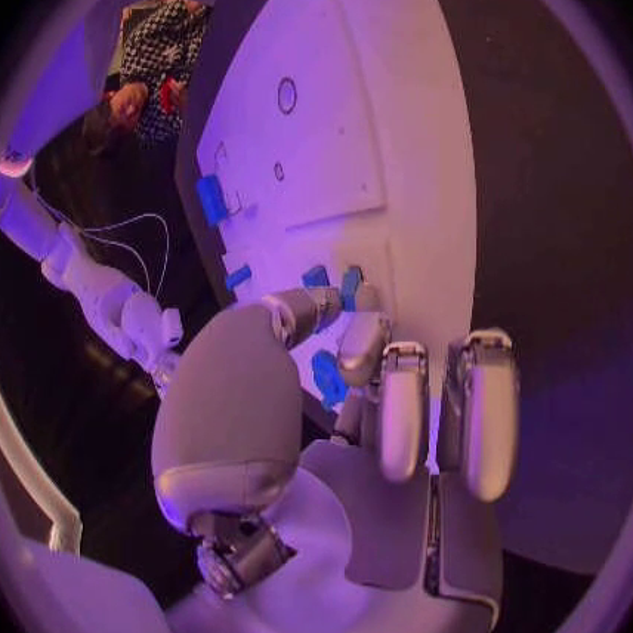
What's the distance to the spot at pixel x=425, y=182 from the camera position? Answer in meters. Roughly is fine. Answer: 0.09m.
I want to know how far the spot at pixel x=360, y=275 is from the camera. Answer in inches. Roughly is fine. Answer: 5in.
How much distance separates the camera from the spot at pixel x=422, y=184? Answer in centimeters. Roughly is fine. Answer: 9cm.
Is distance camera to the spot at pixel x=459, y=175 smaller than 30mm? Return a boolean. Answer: False
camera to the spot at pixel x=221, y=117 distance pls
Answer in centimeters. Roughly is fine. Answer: 19cm.
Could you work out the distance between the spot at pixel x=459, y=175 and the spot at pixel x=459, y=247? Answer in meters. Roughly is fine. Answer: 0.03m.
